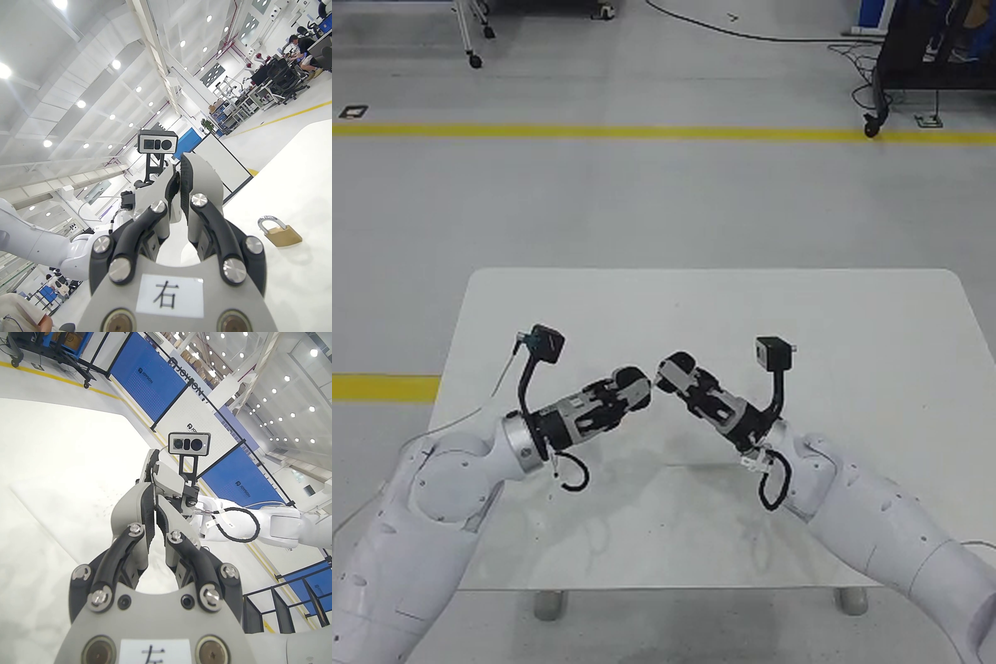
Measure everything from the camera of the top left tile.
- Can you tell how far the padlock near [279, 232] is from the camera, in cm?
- Somewhere near 23.8 centimeters.
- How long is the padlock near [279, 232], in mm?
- It's about 63 millimeters long.
